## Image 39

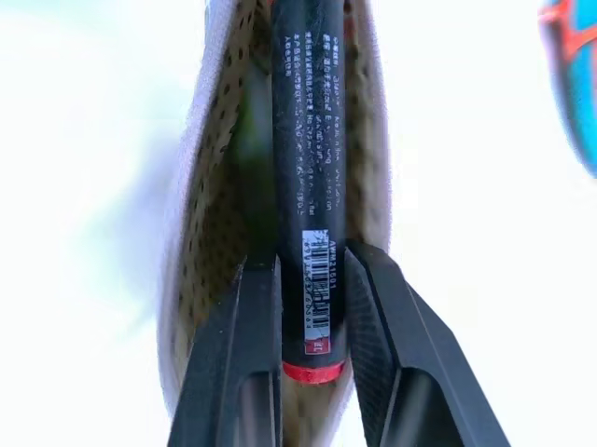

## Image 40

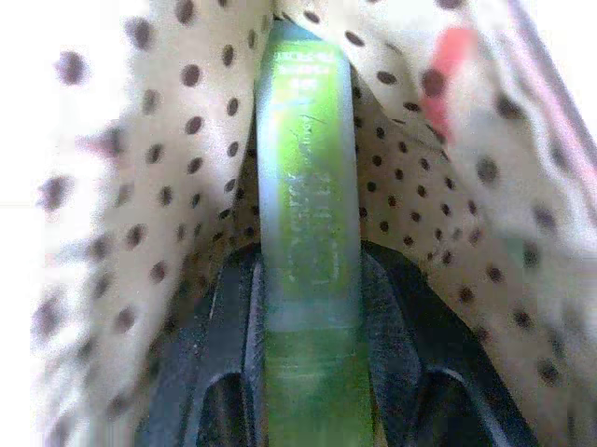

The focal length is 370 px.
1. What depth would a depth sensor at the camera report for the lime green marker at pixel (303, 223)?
~8.1 centimetres.
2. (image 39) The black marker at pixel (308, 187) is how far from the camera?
~8.4 centimetres.
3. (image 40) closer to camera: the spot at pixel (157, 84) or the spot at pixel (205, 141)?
The spot at pixel (157, 84).
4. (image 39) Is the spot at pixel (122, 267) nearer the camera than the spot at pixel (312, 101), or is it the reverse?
The spot at pixel (312, 101).
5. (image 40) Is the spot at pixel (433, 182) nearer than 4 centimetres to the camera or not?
No.
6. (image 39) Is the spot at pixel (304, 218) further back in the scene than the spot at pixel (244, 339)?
Yes.
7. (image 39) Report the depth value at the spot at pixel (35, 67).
~19.5 centimetres.
